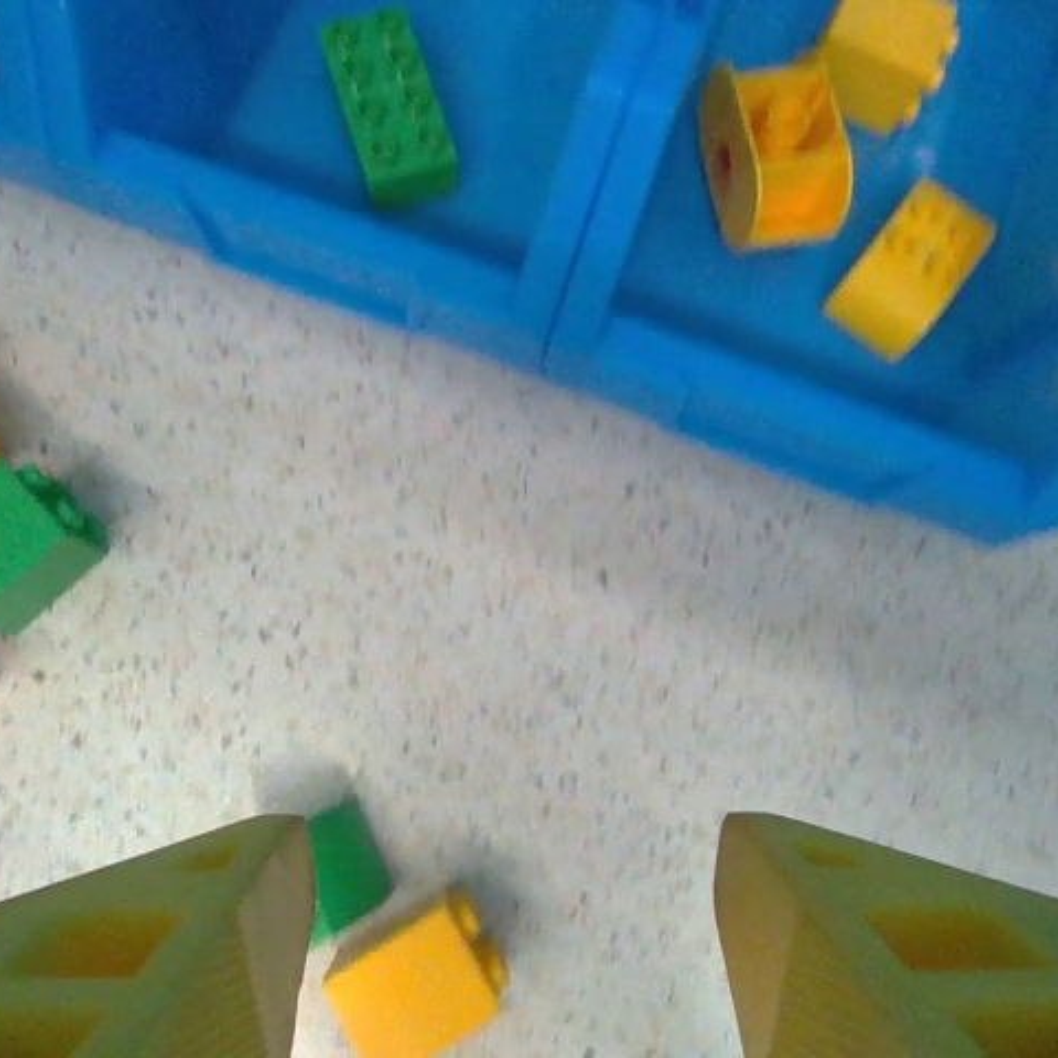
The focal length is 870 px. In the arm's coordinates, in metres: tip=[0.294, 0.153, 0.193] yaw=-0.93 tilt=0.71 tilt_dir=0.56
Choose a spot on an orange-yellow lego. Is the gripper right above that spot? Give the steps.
Orange-yellow lego: pixel (417, 970)
Going straight down, the gripper lands at: (472, 791)
Gap right in the picture ≈ -0.015 m
Gap up in the picture ≈ -0.045 m
Picture right, in the arm's axes = (cos(yaw), sin(yaw)) = (cos(-0.93), sin(-0.93)) = (0.598, -0.802)
Picture up, in the arm's axes = (-sin(yaw), cos(yaw)) = (0.802, 0.598)
Move = gap right · picture right + gap up · picture up = -0.015 · (0.598, -0.802) + (-0.045) · (0.802, 0.598) = (-0.045, -0.015) m
Target = tip + move = (0.294, 0.153) + (-0.045, -0.015) = (0.249, 0.138) m
Length of the move = √((-0.045)² + (-0.015)²) = 0.047 m
Lined up (within 0.02 m)? 0.047 ≥ 0.02, so no
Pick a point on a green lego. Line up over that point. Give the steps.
Green lego: pixel (389, 100)
Going straight down, the gripper lands at: (472, 791)
Gap right in the picture ≈ -0.028 m
Gap up in the picture ≈ 0.227 m
Picture right, in the arm's axes = (cos(yaw), sin(yaw)) = (cos(-0.93), sin(-0.93)) = (0.598, -0.802)
Picture up, in the arm's axes = (-sin(yaw), cos(yaw)) = (0.802, 0.598)
Move = gap right · picture right + gap up · picture up = -0.028 · (0.598, -0.802) + 0.227 · (0.802, 0.598) = (0.165, 0.158) m
Target = tip + move = (0.294, 0.153) + (0.165, 0.158) = (0.459, 0.311) m
Length of the move = √(0.165² + 0.158²) = 0.228 m
Already lined up (within 0.02 m)? 0.228 ≥ 0.02, so no
